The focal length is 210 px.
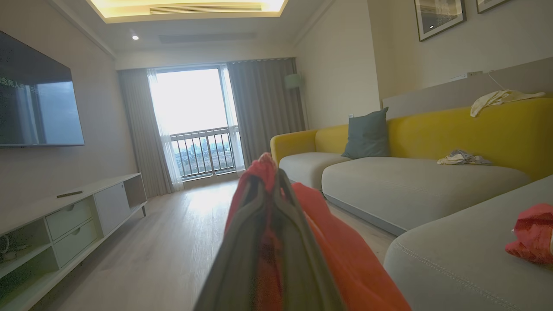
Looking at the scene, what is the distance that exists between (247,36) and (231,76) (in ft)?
2.217

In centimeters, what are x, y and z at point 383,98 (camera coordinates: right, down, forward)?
(115.1, -54.5, 223.2)

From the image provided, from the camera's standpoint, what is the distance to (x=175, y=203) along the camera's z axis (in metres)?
2.615

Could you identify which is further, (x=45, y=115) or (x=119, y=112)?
(x=119, y=112)

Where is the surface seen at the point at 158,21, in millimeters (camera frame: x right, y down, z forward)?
(-1501, -1666, 2694)

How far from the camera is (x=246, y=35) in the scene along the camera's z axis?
11.090 ft

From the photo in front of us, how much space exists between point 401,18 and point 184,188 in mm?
3596

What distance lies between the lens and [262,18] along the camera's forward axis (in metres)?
3.008

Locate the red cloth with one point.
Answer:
[346, 259]

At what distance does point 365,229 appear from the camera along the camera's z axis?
4.302 feet

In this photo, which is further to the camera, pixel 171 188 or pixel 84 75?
pixel 171 188

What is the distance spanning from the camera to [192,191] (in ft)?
10.406

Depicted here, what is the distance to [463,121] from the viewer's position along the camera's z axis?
1220mm

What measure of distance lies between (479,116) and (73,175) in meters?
2.912

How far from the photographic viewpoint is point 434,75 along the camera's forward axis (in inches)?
74.17

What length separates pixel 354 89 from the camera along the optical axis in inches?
101.36

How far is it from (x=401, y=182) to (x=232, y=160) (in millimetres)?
2978

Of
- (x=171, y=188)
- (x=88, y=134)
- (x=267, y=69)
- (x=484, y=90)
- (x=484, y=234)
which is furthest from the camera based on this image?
(x=267, y=69)
